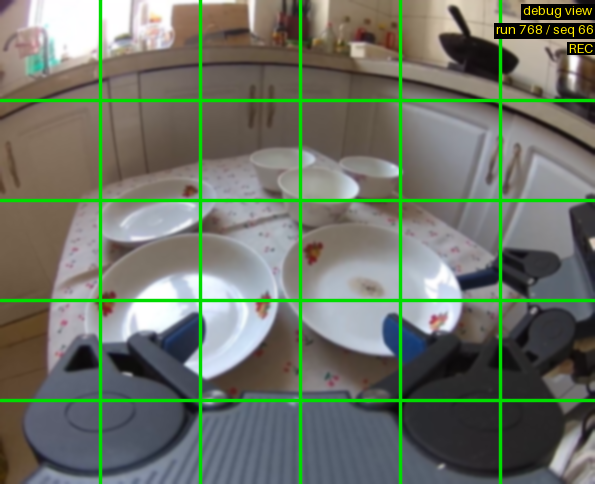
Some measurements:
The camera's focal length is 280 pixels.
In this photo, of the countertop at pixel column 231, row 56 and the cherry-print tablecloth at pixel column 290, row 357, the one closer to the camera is the cherry-print tablecloth.
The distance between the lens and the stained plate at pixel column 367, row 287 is 11 inches.
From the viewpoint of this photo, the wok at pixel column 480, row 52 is 22 inches away.
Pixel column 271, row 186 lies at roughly 17 inches from the camera.
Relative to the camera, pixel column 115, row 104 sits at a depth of 22 inches.
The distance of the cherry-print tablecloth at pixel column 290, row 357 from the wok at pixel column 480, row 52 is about 39 inches.
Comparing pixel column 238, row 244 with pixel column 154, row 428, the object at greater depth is pixel column 238, row 244.
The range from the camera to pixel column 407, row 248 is 12 inches.
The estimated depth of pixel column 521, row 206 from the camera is 21 inches.
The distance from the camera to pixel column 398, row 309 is 10 inches.
